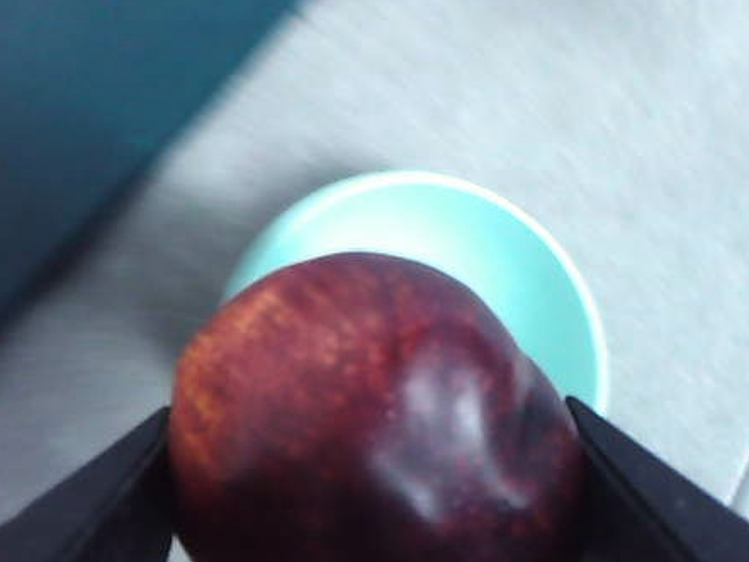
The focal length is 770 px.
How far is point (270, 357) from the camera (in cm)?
9.9
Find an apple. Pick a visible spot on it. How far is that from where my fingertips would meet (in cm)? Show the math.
Where the fingertips would meet: at (380, 423), depth ≈ 12.3 cm
Apple: at (379, 462), depth ≈ 9.2 cm
Ahead = object depth - fingertip depth = 9.2 - 12.3 = -3.1 cm
Right of the fingertips ≈ 0.0 cm
Down from the fingertips ≈ -0.3 cm
Total distance = sqrt(ahead^2 + right^2 + down^2) = sqrt((-3.1)^2 + 0.0^2 + (-0.3)^2) = 3.1 cm
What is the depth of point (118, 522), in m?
0.094
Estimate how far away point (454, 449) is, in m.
0.095
